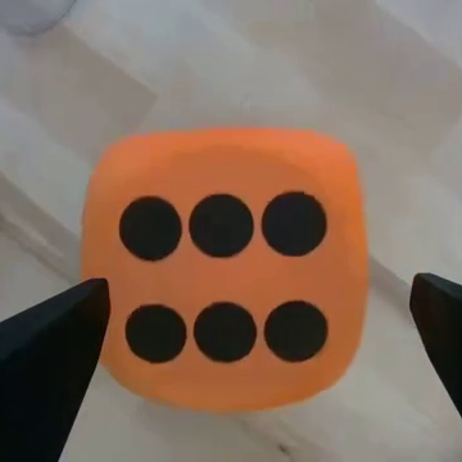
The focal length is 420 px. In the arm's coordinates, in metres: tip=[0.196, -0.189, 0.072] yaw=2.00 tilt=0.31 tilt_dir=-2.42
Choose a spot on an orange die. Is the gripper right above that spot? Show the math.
Orange die: at (225, 244)
Going straight down, the gripper lands at: (270, 298)
Error right in the picture ≈ -0.012 m
Error up in the picture ≈ 0.014 m
Picture right, in the arm's axes = (cos(yaw), sin(yaw)) = (cos(2.00), sin(2.00)) = (-0.416, 0.909)
Picture up, in the arm's axes = (-sin(yaw), cos(yaw)) = (-0.909, -0.416)
Move = error right · picture right + error up · picture up = -0.012 · (-0.416, 0.909) + 0.014 · (-0.909, -0.416) = (-0.008, -0.017) m
Goal = tip + move = (0.196, -0.189) + (-0.008, -0.017) = (0.188, -0.206) m
Distance to move = √((-0.008)² + (-0.017)²) = 0.019 m
Lined up (within 0.02 m)? 0.019 < 0.02, so yes
